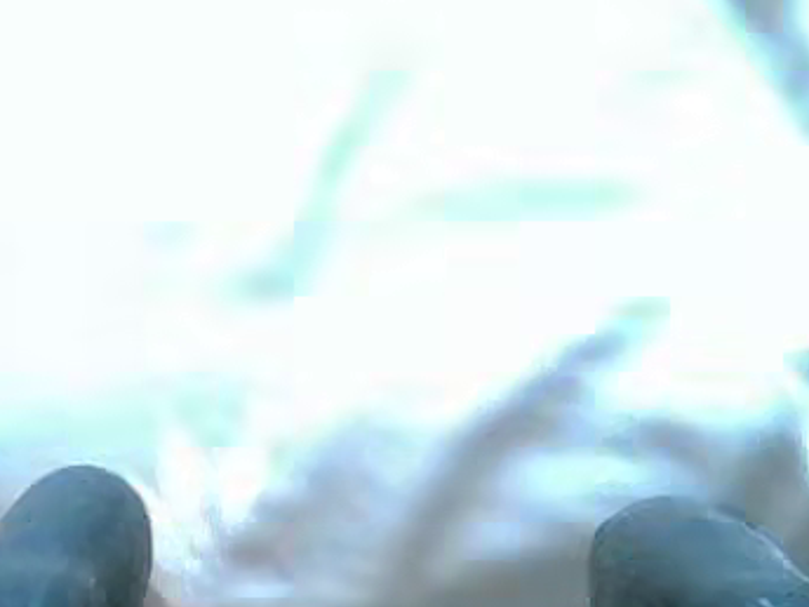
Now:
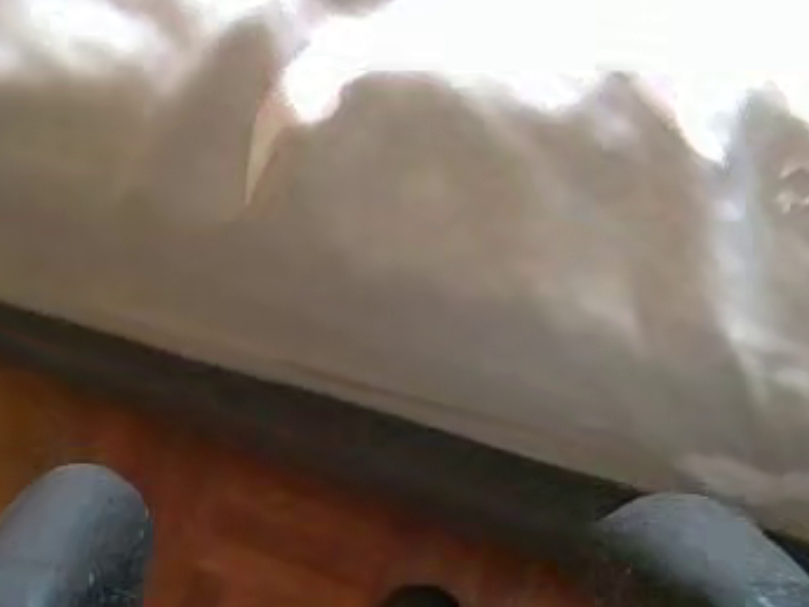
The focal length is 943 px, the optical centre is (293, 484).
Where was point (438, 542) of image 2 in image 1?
out of view
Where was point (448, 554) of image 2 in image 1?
out of view
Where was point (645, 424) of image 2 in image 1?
out of view
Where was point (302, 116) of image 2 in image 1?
out of view
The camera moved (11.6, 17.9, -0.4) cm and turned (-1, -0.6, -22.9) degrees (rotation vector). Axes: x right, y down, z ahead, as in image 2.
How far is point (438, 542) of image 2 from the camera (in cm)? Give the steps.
Same point in image 1: out of view, so can't triangulate
Estimated depth ~ 68.9 cm
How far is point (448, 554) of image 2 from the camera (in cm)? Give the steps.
Same point in image 1: out of view, so can't triangulate
Estimated depth ~ 68.8 cm
